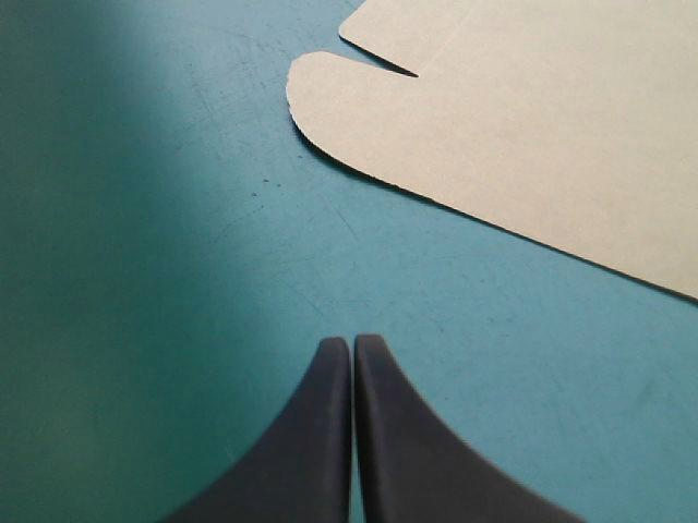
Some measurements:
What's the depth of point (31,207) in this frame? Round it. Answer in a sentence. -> The estimated depth of point (31,207) from the camera is 13 inches.
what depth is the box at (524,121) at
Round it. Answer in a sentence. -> The estimated depth of the box at (524,121) from the camera is 14 inches.
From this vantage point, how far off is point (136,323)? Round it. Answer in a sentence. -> By my estimate, point (136,323) is 11 inches from the camera.
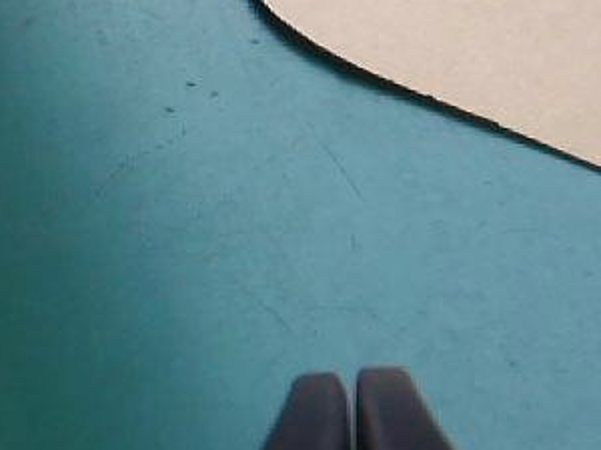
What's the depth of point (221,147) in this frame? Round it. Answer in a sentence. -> The estimated depth of point (221,147) from the camera is 13 inches.
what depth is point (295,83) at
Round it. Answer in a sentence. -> The estimated depth of point (295,83) from the camera is 13 inches.
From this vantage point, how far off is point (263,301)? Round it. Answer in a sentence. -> By my estimate, point (263,301) is 11 inches from the camera.
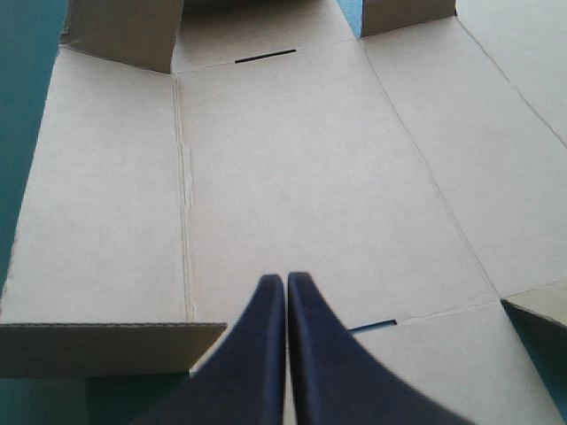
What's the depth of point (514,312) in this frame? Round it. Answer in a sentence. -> The estimated depth of point (514,312) from the camera is 10 inches.
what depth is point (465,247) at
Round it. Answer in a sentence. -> The estimated depth of point (465,247) from the camera is 11 inches.
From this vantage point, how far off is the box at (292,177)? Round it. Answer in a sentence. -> By my estimate, the box at (292,177) is 12 inches from the camera.
